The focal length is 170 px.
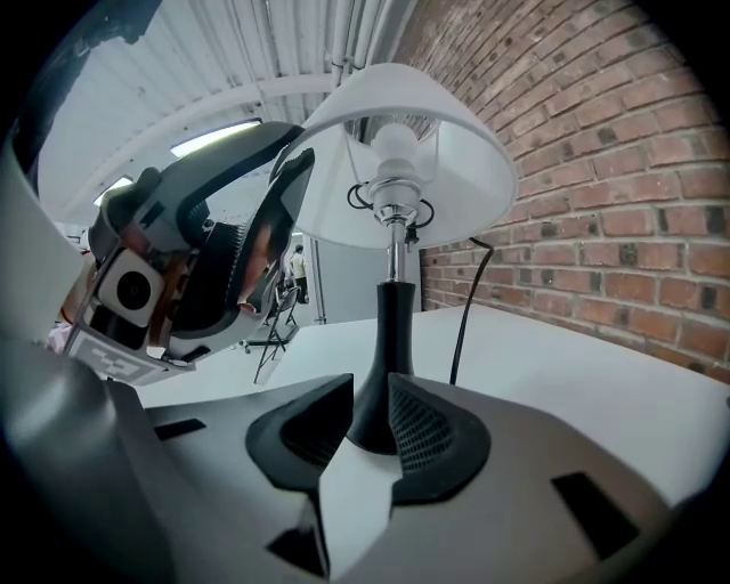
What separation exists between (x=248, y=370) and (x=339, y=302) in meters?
1.472

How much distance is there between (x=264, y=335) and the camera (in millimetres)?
1284

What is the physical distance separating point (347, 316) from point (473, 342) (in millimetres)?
579

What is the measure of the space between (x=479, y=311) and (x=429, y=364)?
0.339m

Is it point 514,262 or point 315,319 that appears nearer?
point 514,262

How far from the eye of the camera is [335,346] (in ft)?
1.183

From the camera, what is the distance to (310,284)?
74.8 cm

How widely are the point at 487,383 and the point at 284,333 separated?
1.520 m

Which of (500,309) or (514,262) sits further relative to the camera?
(500,309)

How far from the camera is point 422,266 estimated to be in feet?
3.062

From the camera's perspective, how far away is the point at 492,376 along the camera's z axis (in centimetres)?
20.0

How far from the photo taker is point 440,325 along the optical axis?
42.5cm

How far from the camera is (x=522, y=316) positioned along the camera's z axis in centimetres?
38.4

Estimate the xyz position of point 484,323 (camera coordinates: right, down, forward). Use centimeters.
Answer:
(30.7, 8.5, 39.5)

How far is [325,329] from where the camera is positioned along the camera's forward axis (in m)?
0.471

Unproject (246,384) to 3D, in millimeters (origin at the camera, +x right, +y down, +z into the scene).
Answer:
(-1057, 831, 1225)

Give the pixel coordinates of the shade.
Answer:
(473, 171)

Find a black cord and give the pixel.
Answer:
(463, 321)

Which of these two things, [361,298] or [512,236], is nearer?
[512,236]
